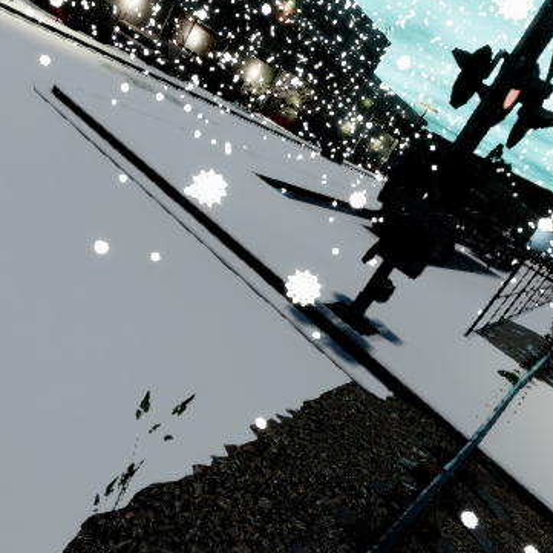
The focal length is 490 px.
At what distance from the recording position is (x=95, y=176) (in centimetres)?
737

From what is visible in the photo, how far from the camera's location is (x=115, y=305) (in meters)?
4.60

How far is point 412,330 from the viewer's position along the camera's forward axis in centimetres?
844

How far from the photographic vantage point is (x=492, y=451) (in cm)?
578

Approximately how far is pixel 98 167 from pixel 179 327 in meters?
4.22

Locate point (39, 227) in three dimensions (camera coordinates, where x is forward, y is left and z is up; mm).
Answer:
(5044, 2562, 539)

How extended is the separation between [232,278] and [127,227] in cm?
158

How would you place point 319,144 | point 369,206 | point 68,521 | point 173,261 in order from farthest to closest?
point 319,144 > point 369,206 > point 173,261 > point 68,521

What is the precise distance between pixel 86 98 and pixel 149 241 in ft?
20.9

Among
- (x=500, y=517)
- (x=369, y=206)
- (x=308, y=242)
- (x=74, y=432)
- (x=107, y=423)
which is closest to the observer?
(x=74, y=432)

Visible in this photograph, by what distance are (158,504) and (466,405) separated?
4799mm

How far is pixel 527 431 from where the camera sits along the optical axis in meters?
7.13

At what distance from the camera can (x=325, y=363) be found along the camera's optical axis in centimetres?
609

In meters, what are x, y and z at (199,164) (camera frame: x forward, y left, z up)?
(11.02, 1.79, 2.62)

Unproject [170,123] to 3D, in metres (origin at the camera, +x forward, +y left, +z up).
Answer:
(13.90, 3.14, 4.58)

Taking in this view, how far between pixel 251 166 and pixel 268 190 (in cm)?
254

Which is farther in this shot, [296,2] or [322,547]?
[296,2]

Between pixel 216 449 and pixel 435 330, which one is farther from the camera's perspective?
pixel 435 330

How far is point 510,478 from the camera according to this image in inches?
222

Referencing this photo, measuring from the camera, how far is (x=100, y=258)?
17.1 ft

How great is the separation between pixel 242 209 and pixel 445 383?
4.70m

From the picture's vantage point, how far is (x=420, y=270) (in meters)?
6.96

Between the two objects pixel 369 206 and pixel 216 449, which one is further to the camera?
pixel 369 206
